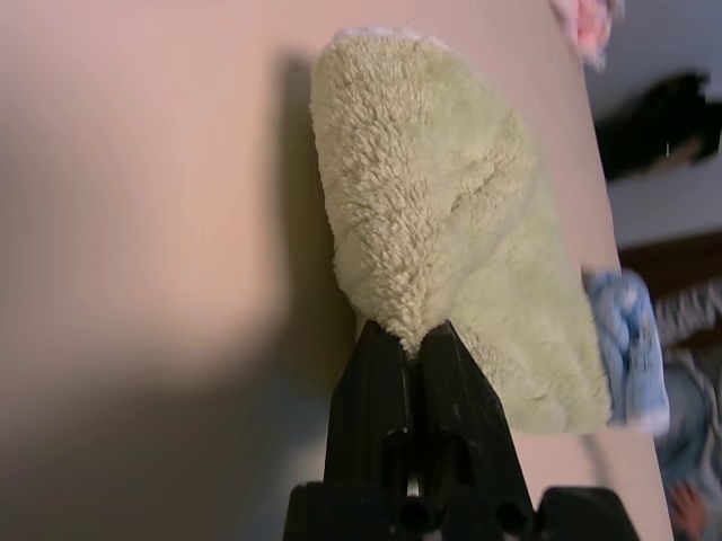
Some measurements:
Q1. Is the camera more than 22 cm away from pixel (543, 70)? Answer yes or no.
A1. yes

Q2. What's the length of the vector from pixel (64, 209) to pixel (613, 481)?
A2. Best guess: 46.7 cm.

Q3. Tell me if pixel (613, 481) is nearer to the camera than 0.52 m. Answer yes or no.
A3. yes

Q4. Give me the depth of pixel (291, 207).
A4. 13.1 cm.

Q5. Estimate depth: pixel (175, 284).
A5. 9.8 cm, roughly.

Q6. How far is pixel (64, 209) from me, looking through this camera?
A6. 8.2 cm.

